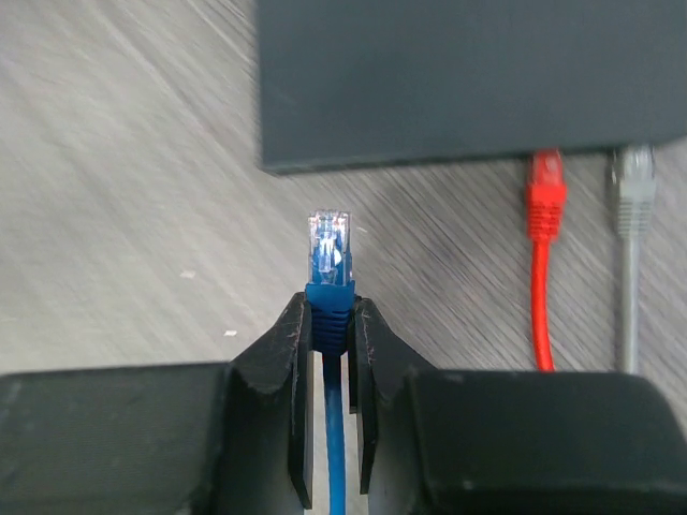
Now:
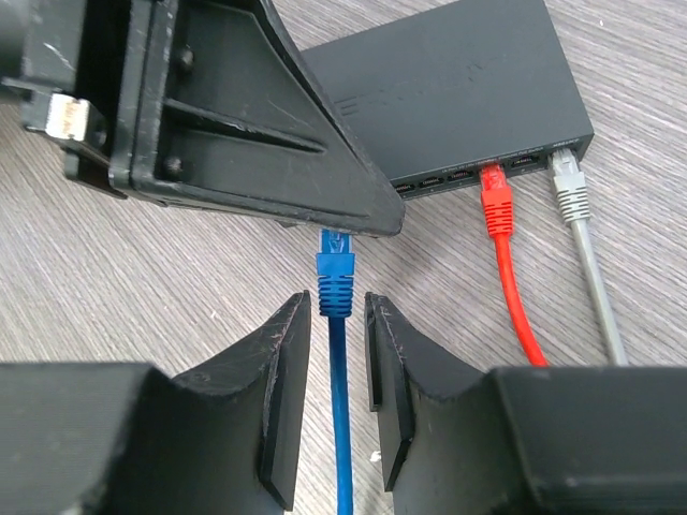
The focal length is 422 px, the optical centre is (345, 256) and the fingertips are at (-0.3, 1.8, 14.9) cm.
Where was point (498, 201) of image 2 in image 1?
[548, 199]
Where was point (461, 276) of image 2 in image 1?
[482, 271]
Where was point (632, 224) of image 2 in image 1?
[682, 242]
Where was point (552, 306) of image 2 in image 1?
[574, 319]
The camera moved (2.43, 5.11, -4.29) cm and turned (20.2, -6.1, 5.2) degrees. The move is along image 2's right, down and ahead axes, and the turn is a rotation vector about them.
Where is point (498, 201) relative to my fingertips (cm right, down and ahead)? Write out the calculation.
In image 1: (548, 199)
Lens distortion: small
Without the rotation = (548, 199) rotated by (-20.2, 6.1, -5.2) degrees = (609, 329)
Parallax in y = 329 - 201 = 128 px
Pixels from centre = 329 - 256 = 73 px
Depth = (focal length · move down - pixels from centre · move ahead) / parallax = (422 · 5.11 - 73 · (-4.29)) / 128 = (2156.42 - (-313.17)) / 128 = 2469.59 / 128 = 19.3 cm
Right of the camera = (x - centre x) · depth / focal length = (498 - 345) · 19.3 / 422 = 7.0 cm
Down from the camera = (y - centre y) · depth / focal length = (201 - 256) · 19.3 / 422 = -2.5 cm
From the fingertips = (right, down, depth) - fingertips = (7.0, -2.5, 19.3) - (-0.3, 1.8, 14.9) = (7.3, -4.3, 4.4) cm
Would the fingertips close on that exact spot? no
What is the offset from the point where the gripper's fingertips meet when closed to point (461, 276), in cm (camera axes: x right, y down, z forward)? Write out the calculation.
In image 1: (482, 271)
Lens distortion: small
Without the rotation = (482, 271) rotated by (-20.2, 6.1, -5.2) degrees = (555, 416)
Parallax in y = 416 - 276 = 140 px
Pixels from centre = 416 - 256 = 160 px
Depth = (focal length · move down - pixels from centre · move ahead) / parallax = (422 · 5.11 - 160 · (-4.29)) / 140 = (2156.42 - (-686.4)) / 140 = 2842.82 / 140 = 20.3 cm
Right of the camera = (x - centre x) · depth / focal length = (461 - 345) · 20.3 / 422 = 5.6 cm
Down from the camera = (y - centre y) · depth / focal length = (276 - 256) · 20.3 / 422 = 1.0 cm
From the fingertips = (right, down, depth) - fingertips = (5.6, 1.0, 20.3) - (-0.3, 1.8, 14.9) = (5.9, -0.8, 5.4) cm
Would the fingertips close on that exact spot? no
